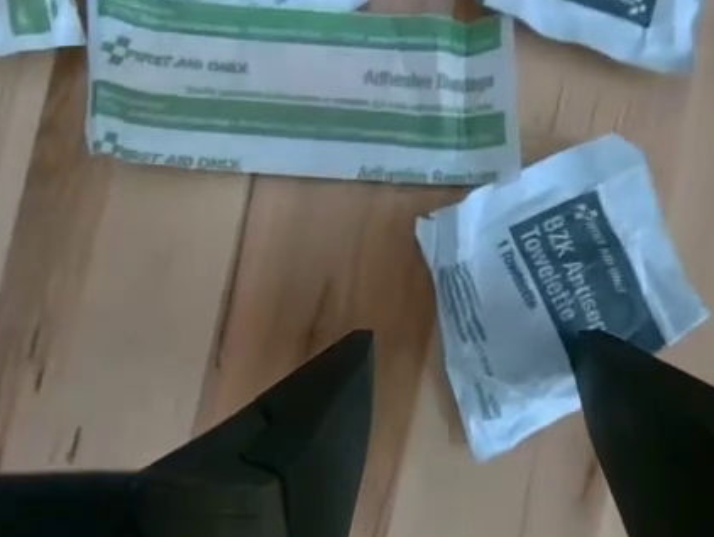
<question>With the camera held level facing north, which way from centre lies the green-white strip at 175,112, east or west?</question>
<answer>west</answer>
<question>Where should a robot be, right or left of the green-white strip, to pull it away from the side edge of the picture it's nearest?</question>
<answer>right</answer>
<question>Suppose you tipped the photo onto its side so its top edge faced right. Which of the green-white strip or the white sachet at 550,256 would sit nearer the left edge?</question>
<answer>the white sachet</answer>
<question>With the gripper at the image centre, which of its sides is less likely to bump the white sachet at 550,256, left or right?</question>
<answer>left</answer>
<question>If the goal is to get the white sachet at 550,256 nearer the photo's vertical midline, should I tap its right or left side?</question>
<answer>right</answer>
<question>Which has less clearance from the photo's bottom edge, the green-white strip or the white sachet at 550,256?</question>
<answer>the white sachet</answer>
